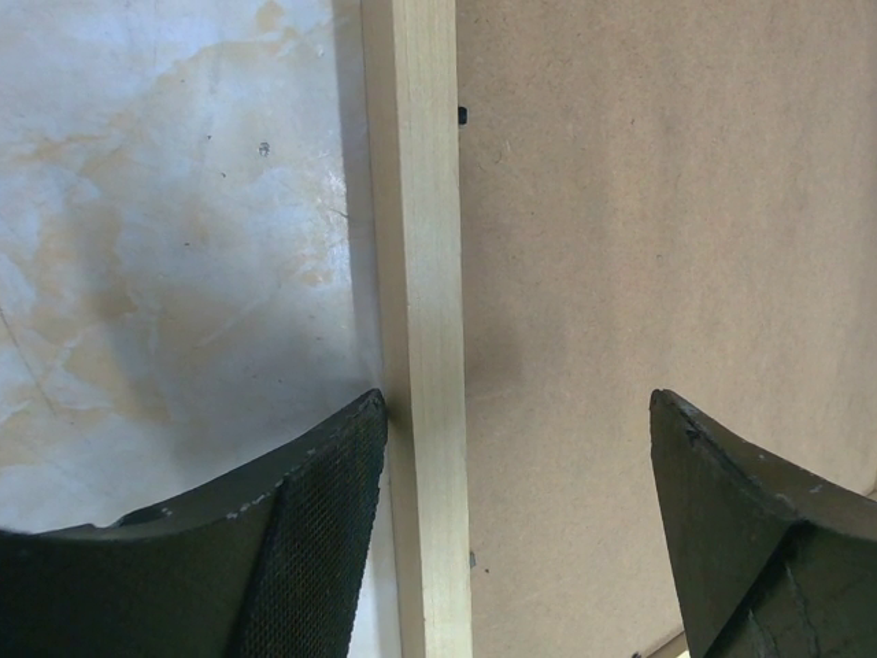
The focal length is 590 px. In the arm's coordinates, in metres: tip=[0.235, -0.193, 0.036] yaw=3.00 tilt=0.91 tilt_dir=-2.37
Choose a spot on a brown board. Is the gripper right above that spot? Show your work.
Brown board: at (695, 136)
Where the gripper would land: (476, 388)
Gap right in the picture ≈ 0.086 m
Gap up in the picture ≈ 0.073 m
Picture right, in the arm's axes = (cos(yaw), sin(yaw)) = (cos(3.00), sin(3.00)) = (-0.990, 0.141)
Picture up, in the arm's axes = (-sin(yaw), cos(yaw)) = (-0.141, -0.990)
Move = gap right * picture right + gap up * picture up = 0.086 * (-0.990, 0.141) + 0.073 * (-0.141, -0.990) = (-0.095, -0.060) m
Target = tip + move = (0.235, -0.193) + (-0.095, -0.060) = (0.140, -0.253) m
Length of the move = sqrt((-0.095)^2 + (-0.060)^2) = 0.112 m
Lined up (within 0.02 m)? 0.112 >= 0.02, so no
